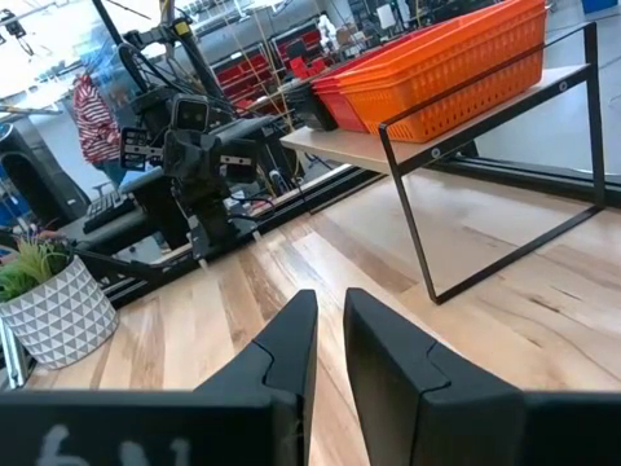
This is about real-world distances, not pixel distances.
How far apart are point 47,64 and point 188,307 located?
12.875 feet

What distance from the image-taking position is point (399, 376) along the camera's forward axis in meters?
0.07

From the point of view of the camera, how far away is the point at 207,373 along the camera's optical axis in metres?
0.44

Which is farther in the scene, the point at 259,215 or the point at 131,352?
the point at 259,215

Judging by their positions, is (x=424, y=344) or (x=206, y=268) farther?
(x=206, y=268)

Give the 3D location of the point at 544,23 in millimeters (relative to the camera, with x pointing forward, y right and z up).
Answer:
(342, 185, 166)

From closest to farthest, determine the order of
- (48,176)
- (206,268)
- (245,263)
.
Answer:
(245,263)
(206,268)
(48,176)

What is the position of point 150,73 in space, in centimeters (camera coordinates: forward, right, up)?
(86.5, -33.6, 33.5)

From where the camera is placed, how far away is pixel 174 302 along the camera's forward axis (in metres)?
0.65

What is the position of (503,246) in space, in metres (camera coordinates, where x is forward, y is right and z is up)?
(0.440, 0.197, -0.014)

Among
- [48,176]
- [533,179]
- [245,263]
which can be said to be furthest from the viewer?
[48,176]

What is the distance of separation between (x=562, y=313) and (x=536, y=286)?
0.135ft

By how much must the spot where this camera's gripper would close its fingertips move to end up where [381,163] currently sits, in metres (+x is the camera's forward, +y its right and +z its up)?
(0.253, 0.054, 0.078)

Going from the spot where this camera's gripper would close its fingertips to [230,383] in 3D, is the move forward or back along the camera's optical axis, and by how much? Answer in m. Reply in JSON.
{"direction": "back", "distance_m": 0.049}

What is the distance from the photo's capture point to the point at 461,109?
0.35 m

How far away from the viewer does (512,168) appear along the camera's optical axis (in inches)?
21.95

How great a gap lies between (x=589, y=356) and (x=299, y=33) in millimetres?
4242

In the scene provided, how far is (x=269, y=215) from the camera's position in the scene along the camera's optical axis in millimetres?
786

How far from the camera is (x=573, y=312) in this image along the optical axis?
0.33 m

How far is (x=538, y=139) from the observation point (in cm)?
301.9

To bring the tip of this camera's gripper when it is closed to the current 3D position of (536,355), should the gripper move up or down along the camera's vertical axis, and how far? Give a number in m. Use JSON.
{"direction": "down", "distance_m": 0.068}

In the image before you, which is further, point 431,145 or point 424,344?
point 431,145

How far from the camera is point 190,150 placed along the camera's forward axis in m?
0.52

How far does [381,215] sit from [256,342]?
570mm

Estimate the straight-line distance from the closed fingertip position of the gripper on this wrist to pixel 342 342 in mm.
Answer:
305

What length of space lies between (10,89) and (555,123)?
4375 mm

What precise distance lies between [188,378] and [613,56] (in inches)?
186.04
